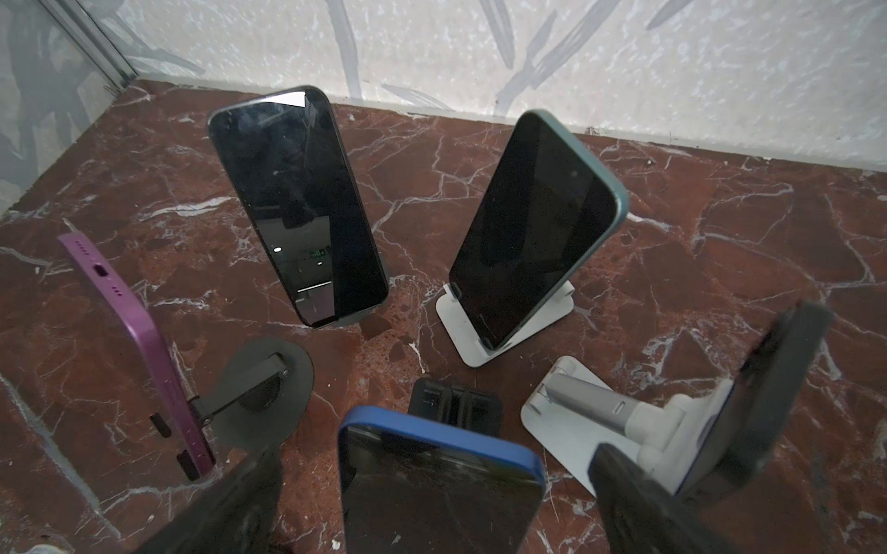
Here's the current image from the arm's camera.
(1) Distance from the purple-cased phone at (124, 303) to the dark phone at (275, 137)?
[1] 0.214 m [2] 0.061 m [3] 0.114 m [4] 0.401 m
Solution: [3]
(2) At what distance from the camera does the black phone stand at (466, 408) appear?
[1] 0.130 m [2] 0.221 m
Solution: [2]
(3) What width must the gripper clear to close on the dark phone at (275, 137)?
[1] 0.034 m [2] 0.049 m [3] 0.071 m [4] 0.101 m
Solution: [3]
